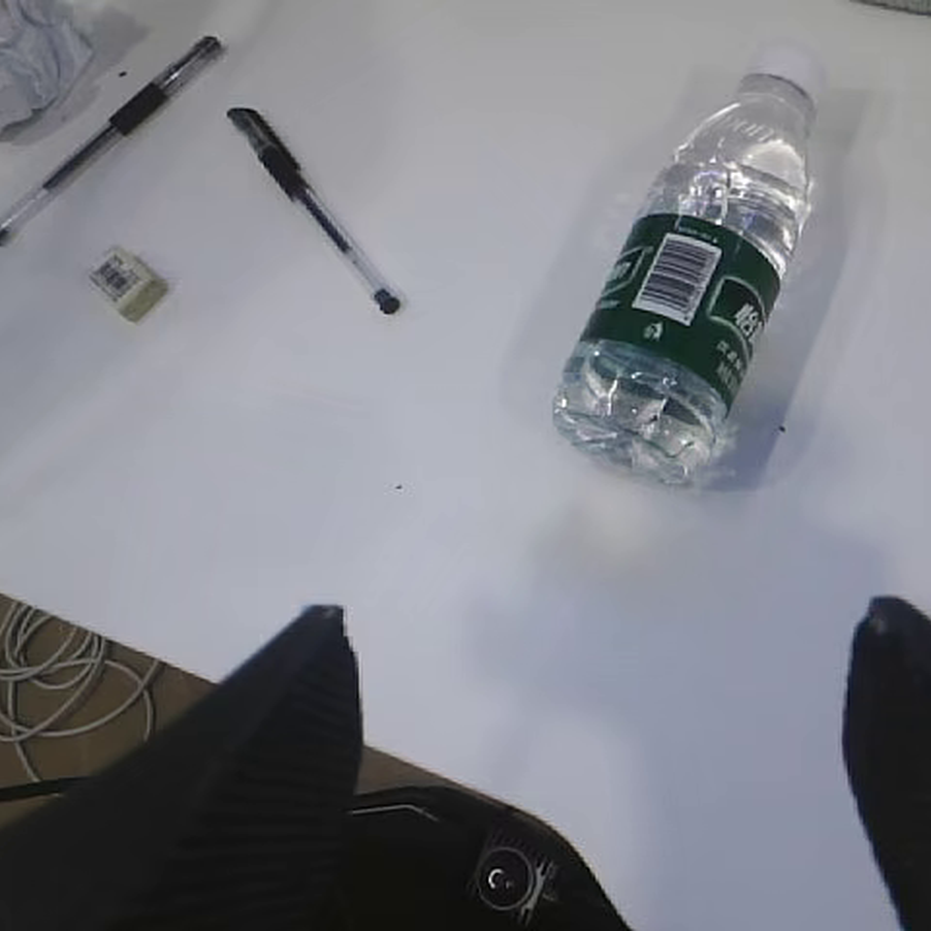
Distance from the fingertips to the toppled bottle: 22 cm.
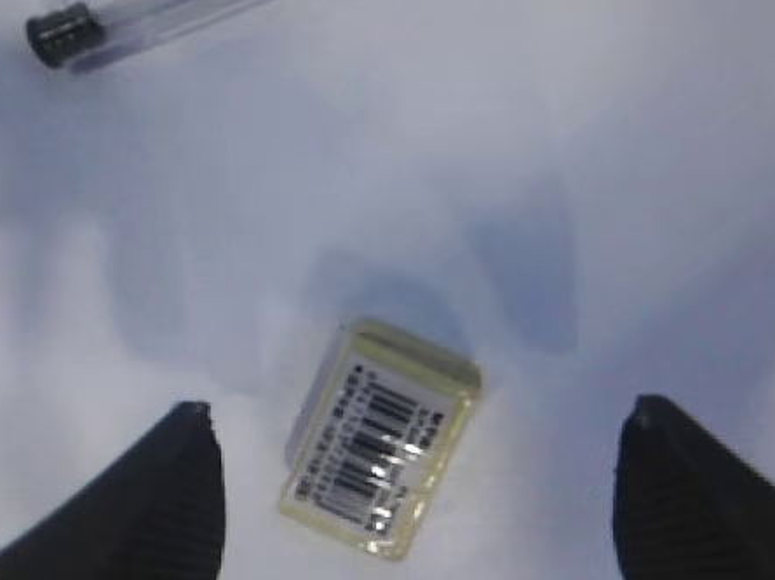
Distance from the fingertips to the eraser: 1 cm.
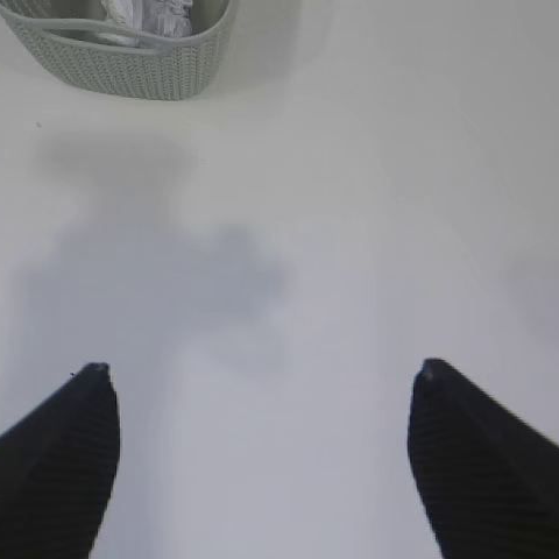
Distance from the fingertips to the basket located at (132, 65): 30 cm.
